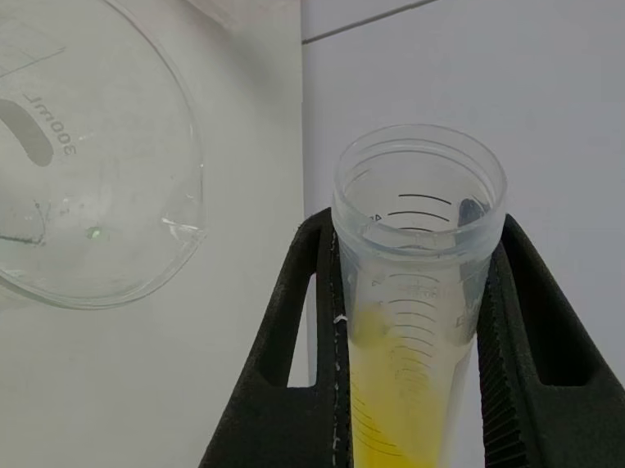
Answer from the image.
* **more distant: the surface at (202, 390) or the surface at (299, 125):** The surface at (299, 125)
* **more distant: the surface at (557, 78) or the surface at (180, 353):** The surface at (557, 78)
* **more distant: the surface at (284, 414) or the surface at (590, 159):** The surface at (590, 159)
* **the surface at (598, 106) camera depth:** 12.7 inches
* **distance from the surface at (299, 125) to the surface at (557, 78):** 7.6 inches
* **Euclidean the surface at (590, 159)–the surface at (598, 106):** 1.4 inches
